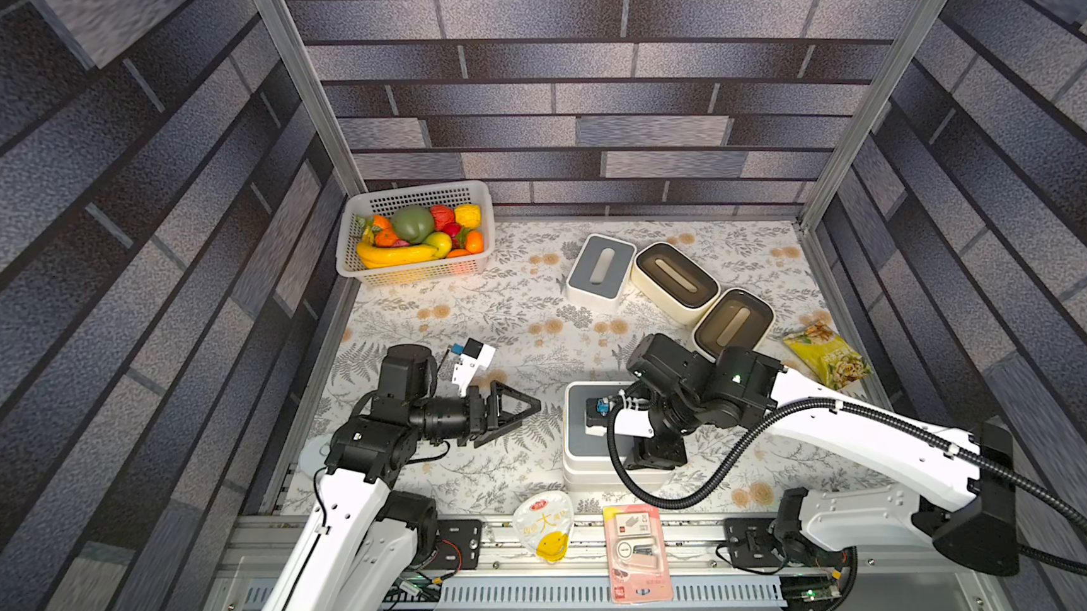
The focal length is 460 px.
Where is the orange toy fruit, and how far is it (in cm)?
(474, 242), 111.8 cm
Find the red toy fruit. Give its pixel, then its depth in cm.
(443, 216), 114.5 cm
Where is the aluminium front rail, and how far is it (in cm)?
(242, 531), 78.0 cm
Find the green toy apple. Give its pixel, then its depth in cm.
(438, 239), 108.4 cm
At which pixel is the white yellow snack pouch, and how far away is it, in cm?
(544, 519), 70.0 cm
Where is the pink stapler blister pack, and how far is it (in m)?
(640, 559), 0.723 m
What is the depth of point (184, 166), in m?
0.658
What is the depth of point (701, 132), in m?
1.082
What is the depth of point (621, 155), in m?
1.126
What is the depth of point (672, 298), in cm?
99.4
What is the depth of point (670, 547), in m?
0.763
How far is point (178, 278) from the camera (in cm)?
64.9
